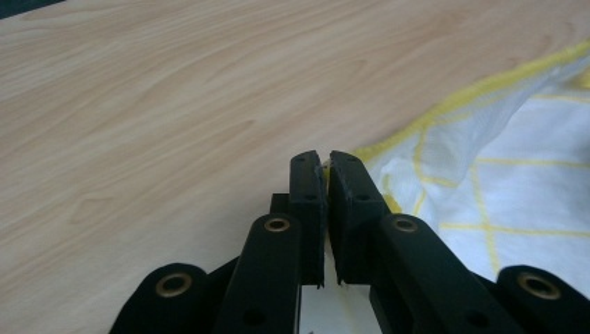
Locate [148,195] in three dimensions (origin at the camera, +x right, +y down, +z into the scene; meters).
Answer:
(-0.081, 0.015, 0.165)

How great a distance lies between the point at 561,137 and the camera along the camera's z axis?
0.19m

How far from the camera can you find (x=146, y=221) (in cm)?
15.8

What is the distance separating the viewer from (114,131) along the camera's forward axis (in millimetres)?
185

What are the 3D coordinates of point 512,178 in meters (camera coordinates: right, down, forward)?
(0.130, 0.007, 0.179)

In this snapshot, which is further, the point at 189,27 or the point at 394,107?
the point at 189,27

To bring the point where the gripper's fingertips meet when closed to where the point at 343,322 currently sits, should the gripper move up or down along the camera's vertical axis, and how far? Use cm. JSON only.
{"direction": "down", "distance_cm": 6.4}

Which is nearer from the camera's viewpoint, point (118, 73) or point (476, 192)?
point (476, 192)

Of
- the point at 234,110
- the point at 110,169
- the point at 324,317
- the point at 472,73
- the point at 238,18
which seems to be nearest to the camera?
the point at 324,317

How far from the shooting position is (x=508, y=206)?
17.0 cm

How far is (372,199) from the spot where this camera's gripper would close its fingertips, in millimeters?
40

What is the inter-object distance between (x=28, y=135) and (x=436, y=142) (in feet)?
0.81

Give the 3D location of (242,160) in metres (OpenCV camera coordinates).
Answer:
(-0.031, -0.004, 0.178)

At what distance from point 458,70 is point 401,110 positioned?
65mm

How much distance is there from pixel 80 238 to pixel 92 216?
12 mm

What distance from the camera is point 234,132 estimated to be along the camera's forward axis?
0.19 m

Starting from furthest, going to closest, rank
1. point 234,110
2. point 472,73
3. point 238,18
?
point 238,18, point 472,73, point 234,110

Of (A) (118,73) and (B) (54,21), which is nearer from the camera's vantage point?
(A) (118,73)

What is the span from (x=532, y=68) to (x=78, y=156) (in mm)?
317

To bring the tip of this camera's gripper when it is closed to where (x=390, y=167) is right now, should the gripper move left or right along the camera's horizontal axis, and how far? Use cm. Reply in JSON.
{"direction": "right", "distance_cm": 4.5}

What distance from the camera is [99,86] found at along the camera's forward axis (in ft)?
0.66

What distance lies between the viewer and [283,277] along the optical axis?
5.4cm

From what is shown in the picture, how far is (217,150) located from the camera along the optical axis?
0.18 meters

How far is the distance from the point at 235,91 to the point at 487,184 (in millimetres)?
167

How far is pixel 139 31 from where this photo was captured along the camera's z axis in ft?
0.76

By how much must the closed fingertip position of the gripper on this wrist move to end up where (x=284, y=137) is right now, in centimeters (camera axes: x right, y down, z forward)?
(-1.6, -2.6, 7.4)

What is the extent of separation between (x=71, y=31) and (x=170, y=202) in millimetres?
173
